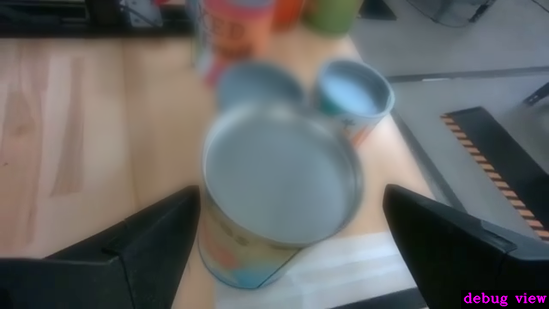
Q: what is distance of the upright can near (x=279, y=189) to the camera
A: 4.1 in
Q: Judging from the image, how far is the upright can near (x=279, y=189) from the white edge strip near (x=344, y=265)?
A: 4.7 in
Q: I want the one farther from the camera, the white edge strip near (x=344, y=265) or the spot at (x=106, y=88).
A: the spot at (x=106, y=88)
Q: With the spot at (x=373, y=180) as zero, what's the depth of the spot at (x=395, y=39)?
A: 85.4 in
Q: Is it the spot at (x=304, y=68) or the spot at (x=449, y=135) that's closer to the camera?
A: the spot at (x=304, y=68)
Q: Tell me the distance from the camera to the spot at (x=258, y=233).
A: 3.6 in
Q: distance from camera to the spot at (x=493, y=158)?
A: 71.2 in
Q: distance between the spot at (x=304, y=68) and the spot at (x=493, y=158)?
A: 81.3 in
